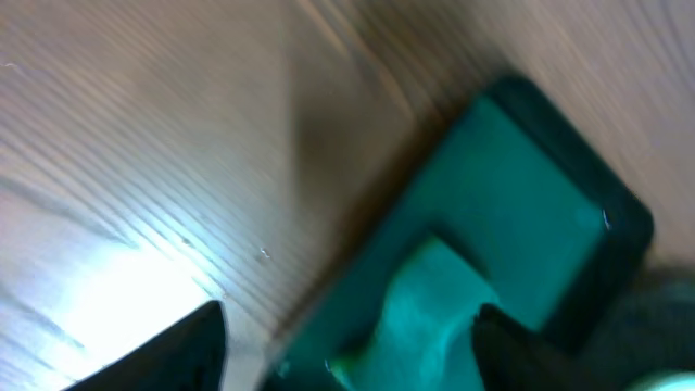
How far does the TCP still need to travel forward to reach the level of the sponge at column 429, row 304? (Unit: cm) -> 10.9 centimeters.
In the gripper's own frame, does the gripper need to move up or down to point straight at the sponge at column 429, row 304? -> Down.
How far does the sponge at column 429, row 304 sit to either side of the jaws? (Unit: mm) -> 54 millimeters to the right.
